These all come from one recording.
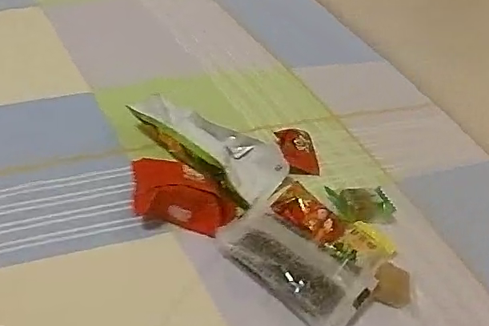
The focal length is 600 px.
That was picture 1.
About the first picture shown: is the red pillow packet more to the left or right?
Left.
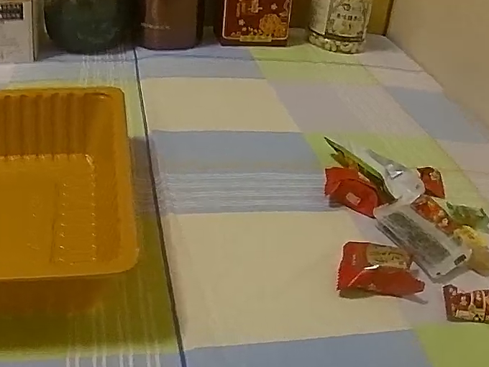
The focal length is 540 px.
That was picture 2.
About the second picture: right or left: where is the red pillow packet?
Right.
